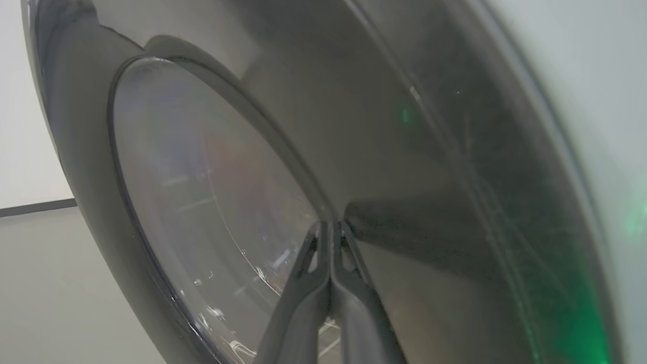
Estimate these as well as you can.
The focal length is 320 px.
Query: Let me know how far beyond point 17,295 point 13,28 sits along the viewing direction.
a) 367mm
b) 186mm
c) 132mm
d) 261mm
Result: c) 132mm
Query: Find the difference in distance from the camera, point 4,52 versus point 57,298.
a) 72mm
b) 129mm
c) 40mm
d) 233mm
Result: b) 129mm
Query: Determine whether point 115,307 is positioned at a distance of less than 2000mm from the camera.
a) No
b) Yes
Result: b) Yes
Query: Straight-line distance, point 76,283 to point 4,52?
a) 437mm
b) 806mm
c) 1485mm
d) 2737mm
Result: b) 806mm
